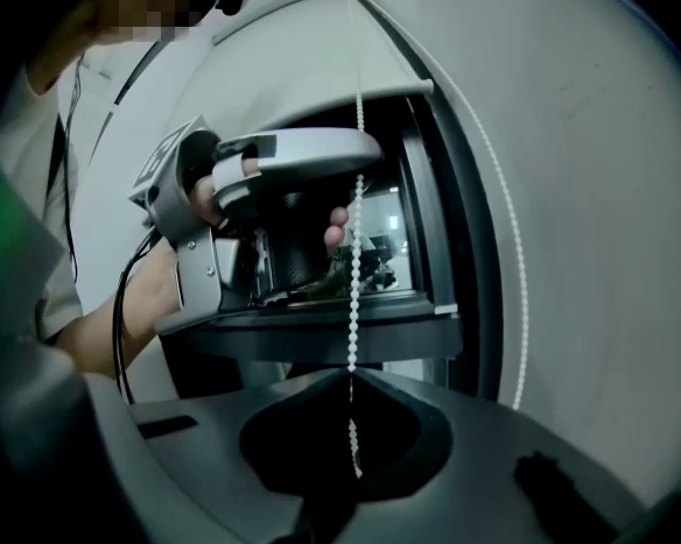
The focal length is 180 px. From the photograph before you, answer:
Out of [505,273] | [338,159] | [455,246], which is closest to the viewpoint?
[338,159]

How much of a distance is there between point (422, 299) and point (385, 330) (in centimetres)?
7.2

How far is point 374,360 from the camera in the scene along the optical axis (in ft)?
0.832

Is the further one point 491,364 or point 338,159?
point 491,364

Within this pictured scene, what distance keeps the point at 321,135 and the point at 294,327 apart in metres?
0.269

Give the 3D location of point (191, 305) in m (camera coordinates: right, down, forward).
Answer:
(-0.107, 0.023, 0.105)

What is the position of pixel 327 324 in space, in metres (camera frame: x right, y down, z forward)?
(-0.021, 0.082, 0.268)

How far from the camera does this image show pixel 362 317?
0.254m

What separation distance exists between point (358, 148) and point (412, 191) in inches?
6.82

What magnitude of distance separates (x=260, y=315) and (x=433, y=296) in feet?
0.971

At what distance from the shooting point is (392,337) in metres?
0.247

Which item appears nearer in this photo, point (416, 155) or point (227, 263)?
point (227, 263)

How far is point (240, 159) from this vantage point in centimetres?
11.1

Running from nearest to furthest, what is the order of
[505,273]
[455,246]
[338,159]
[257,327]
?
[338,159]
[505,273]
[455,246]
[257,327]

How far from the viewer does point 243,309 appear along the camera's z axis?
0.122m

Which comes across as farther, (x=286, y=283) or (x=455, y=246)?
(x=455, y=246)

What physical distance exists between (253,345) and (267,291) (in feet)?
0.805

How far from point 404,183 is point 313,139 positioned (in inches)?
8.55

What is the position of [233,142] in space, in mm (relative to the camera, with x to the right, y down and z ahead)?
(-82, -98, 107)

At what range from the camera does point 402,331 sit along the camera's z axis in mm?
243

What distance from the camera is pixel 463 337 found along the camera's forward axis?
21.5cm

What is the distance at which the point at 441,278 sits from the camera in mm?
217

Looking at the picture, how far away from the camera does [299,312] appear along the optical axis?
28.7cm
